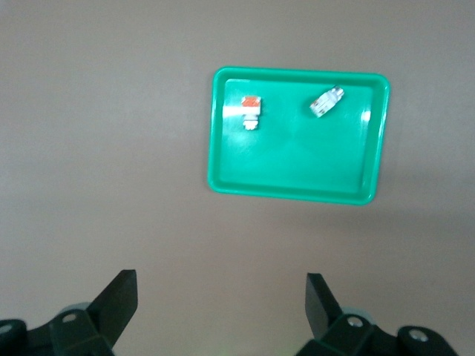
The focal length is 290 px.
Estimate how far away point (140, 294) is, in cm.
67.7
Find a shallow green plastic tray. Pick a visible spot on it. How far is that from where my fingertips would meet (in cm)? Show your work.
Where the fingertips would meet: at (221, 289), depth ≈ 16.4 cm
Shallow green plastic tray: at (302, 156), depth ≈ 59.2 cm
Forward = object depth − fingertip depth = 59.2 − 16.4 = 42.8 cm
Right of the fingertips ≈ 13.9 cm
Down from the fingertips ≈ -11.4 cm
Straight-line distance = √(forward² + right² + down²) = √(42.8² + 13.9² + (-11.4)²) = 46.4 cm
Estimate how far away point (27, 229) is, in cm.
68.2
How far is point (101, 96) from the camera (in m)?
0.616
